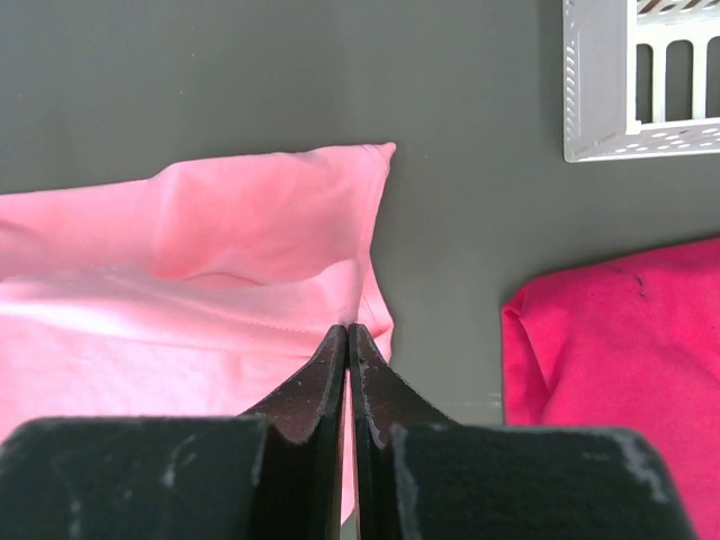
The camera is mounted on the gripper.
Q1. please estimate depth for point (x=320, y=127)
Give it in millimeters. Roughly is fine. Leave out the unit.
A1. 314

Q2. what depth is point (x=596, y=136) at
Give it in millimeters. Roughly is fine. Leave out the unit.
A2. 247

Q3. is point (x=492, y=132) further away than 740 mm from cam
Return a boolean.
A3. false

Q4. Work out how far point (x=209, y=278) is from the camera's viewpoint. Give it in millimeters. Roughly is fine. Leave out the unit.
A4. 326

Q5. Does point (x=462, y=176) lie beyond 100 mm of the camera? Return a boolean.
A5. true

